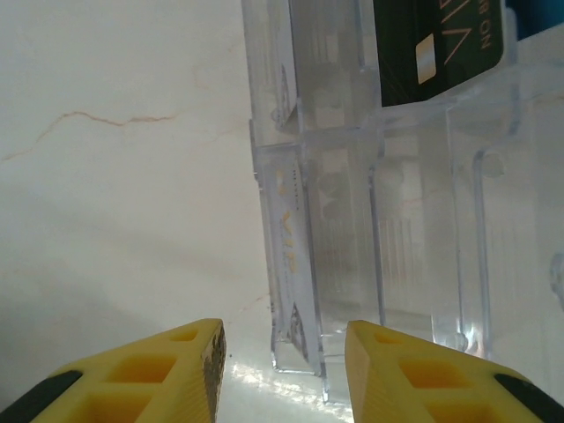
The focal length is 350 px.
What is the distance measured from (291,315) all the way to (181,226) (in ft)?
0.251

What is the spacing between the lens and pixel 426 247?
0.539 ft

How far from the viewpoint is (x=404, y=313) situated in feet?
0.553

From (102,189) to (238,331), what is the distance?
0.113 metres

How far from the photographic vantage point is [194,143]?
18.6 centimetres

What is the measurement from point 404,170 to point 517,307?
0.081 m

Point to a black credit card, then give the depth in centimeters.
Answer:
(436, 44), 8.9 centimeters

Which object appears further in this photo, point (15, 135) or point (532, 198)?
point (15, 135)

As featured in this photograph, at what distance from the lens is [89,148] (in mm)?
200

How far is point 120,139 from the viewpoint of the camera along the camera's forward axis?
0.641 ft

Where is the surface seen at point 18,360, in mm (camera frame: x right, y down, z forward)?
(-171, 97, 224)

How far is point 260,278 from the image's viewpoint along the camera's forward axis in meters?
0.184

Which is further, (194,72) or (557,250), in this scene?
(194,72)

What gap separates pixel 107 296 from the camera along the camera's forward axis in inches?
8.07

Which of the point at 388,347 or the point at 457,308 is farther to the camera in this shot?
the point at 457,308

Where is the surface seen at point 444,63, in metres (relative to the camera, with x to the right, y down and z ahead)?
(0.041, -0.037, 0.086)

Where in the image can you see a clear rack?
(353,264)

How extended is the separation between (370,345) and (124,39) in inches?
7.89

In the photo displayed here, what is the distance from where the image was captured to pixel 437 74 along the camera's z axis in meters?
0.089
